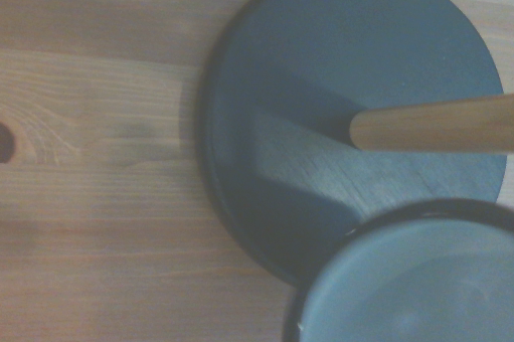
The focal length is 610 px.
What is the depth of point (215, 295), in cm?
27.1
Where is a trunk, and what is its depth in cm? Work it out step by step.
Position in the image: (451, 123)
Edge pixels: (449, 102), (449, 152)
Size in the image = 152 - 102 = 50 px
Physical size ≈ 1.6 cm
Depth = focal length × physical size / size in the image = 610 × 1.6 / 50 = 19.5 cm
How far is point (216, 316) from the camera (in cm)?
27.1
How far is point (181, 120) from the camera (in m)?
0.270
